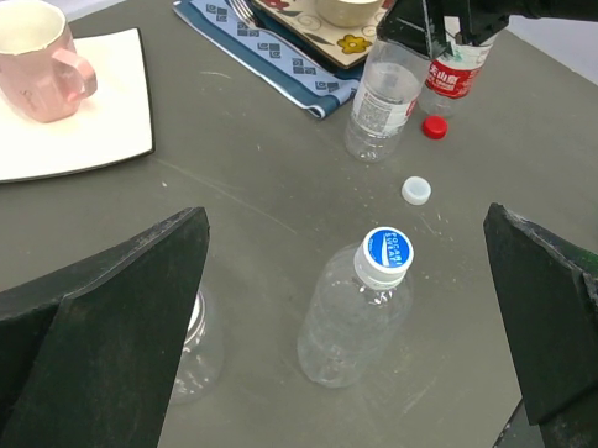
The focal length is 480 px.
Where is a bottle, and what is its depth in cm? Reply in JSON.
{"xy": [361, 304], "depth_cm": 29.5}
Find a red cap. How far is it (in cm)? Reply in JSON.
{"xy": [435, 125], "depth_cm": 61.9}
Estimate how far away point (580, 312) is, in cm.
8.8
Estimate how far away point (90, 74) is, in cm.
47.2
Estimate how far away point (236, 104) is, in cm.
60.2
